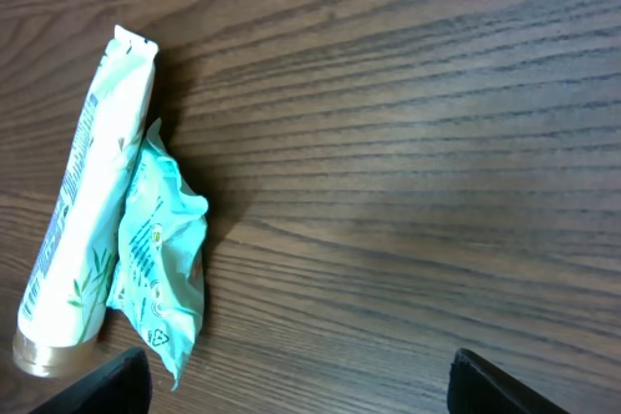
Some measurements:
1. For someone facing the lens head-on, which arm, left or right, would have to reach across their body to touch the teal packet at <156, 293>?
Left
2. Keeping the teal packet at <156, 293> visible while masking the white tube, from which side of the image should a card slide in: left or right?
Left
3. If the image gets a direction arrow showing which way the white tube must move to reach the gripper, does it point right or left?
Right
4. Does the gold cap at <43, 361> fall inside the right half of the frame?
No
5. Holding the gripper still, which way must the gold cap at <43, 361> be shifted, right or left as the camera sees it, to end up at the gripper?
Right
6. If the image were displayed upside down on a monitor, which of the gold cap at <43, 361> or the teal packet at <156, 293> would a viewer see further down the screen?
The teal packet
